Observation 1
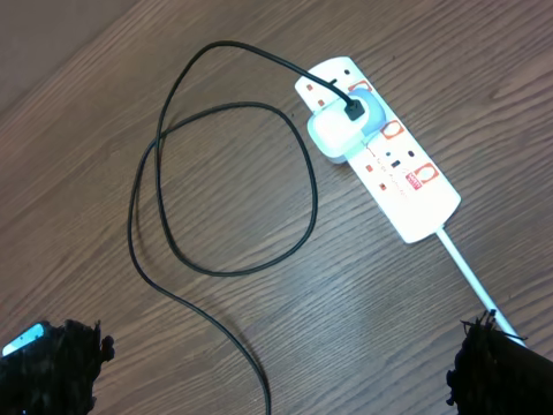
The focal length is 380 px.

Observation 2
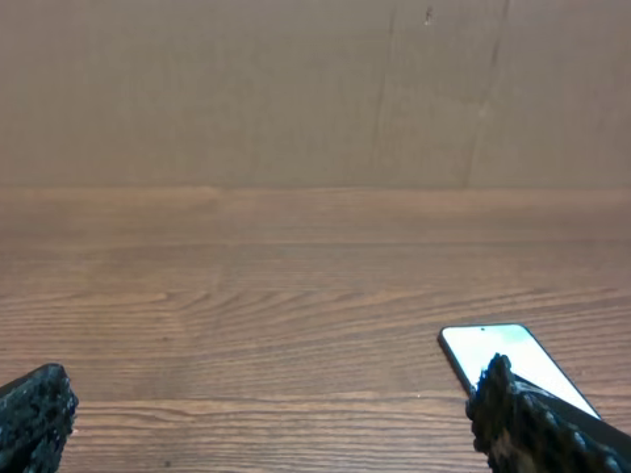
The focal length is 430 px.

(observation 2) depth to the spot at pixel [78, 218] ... 19.7in.
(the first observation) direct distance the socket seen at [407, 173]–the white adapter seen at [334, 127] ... 3.2in.
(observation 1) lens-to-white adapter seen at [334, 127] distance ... 13.6in.
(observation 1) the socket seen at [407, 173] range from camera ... 13.8in.
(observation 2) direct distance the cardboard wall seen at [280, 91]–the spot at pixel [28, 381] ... 20.9in.
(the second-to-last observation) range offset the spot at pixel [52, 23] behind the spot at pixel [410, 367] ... 5.3in.
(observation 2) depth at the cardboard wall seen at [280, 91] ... 22.0in.
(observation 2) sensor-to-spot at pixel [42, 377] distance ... 3.2in.
